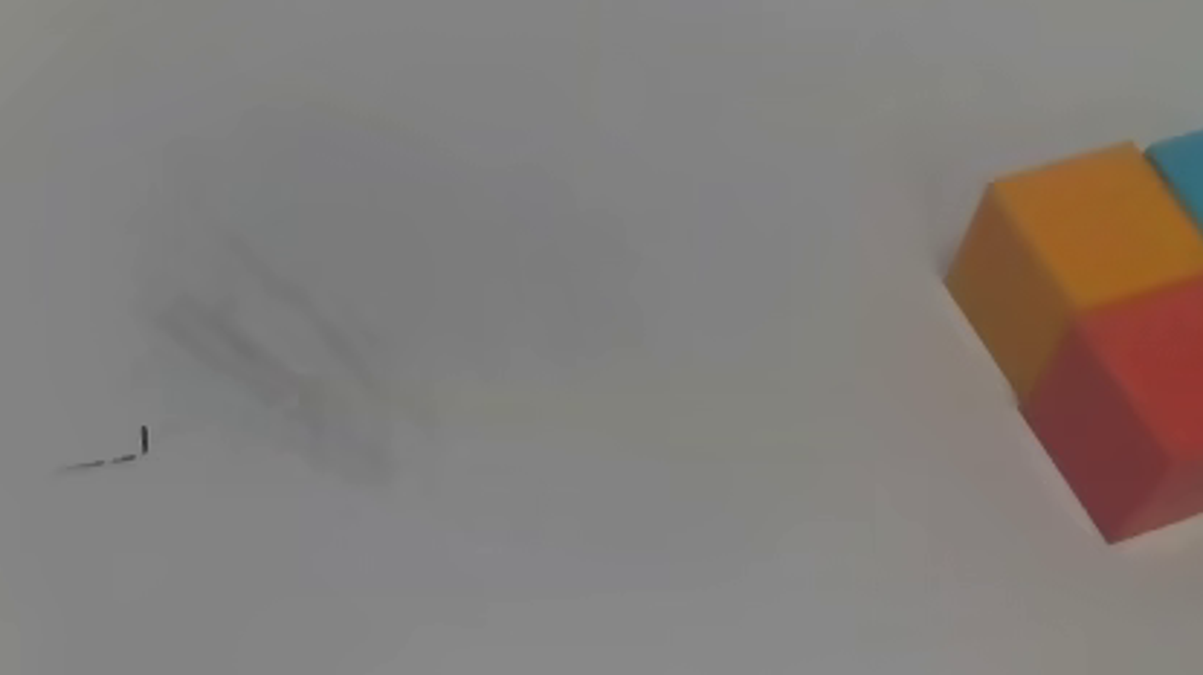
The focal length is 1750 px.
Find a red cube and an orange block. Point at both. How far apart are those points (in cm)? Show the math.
Red cube: at (1169, 401), depth: about 36.2 cm
Orange block: at (1085, 233), depth: about 38.5 cm
Offset across the image: about 3.7 cm
Depth offset = 38.5 - 36.2 = 2.3 cm
Straight-line distance = sqrt(offset across the image^2 + depth offset^2) = sqrt(3.7^2 + 2.3^2) = 4.4 cm
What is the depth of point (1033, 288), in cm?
39.2
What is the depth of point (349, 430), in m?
0.393
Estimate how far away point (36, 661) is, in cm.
35.9
